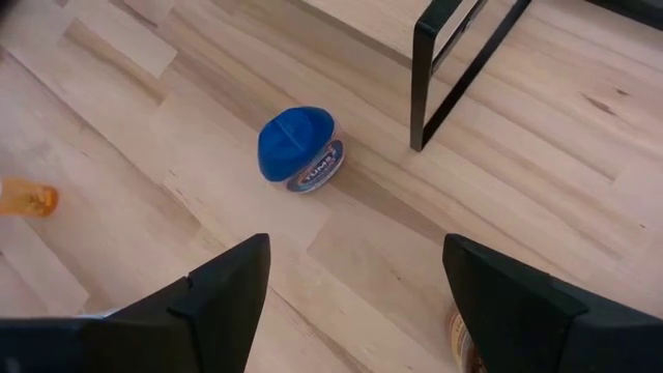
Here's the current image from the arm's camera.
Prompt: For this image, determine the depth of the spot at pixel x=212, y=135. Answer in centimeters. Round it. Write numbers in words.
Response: Thirty-seven centimetres.

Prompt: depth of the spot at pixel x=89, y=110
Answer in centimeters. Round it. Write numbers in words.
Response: Forty-one centimetres.

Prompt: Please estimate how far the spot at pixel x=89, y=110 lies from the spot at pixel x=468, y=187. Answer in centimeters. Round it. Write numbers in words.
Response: Forty-five centimetres.

